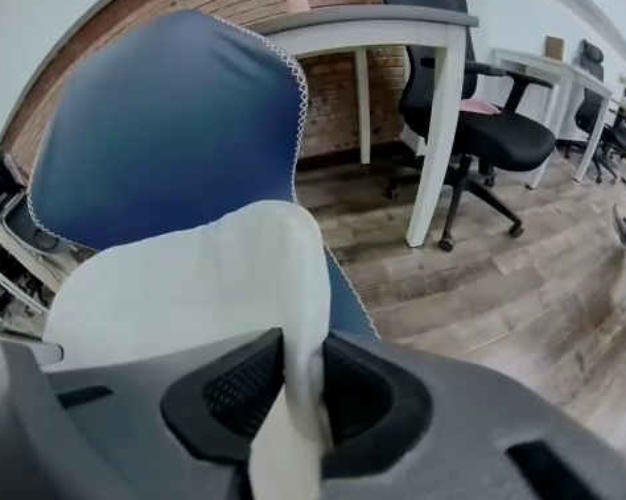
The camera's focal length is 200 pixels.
Give me the range from the camera to the backrest at (164,123). Use centimeters. Digits only.
21.2
Find the depth of point (189,65). Use centimeters. Digits only.
18.2
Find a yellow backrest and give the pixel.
Not in this picture.
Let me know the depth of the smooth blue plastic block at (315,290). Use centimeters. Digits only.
No smooth blue plastic block in this image.
Point (206,79) or point (336,131): which one is farther away from the camera?
point (336,131)
